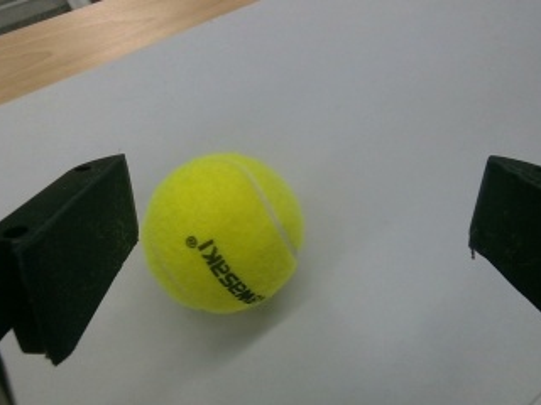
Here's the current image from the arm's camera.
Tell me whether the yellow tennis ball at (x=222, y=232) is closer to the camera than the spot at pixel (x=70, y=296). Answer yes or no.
No
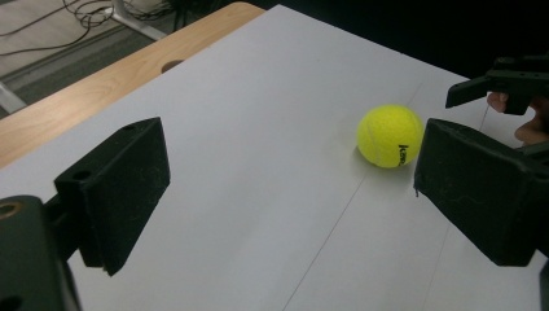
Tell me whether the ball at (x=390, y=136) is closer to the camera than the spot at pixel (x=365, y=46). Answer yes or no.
Yes
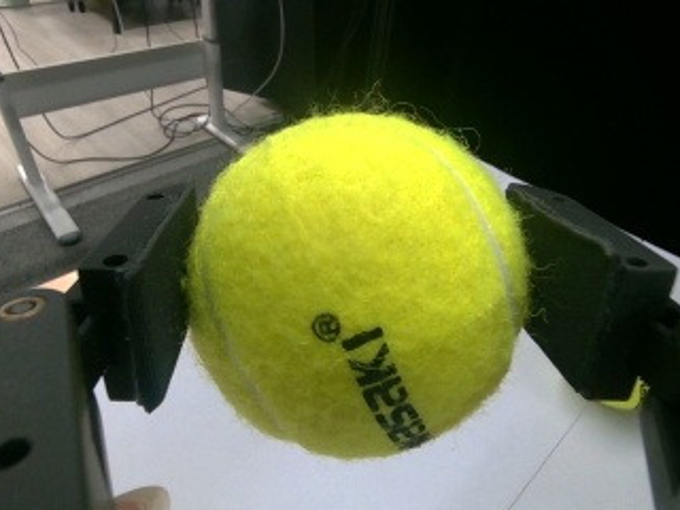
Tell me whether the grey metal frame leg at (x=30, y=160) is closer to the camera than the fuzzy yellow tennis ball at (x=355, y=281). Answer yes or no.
No
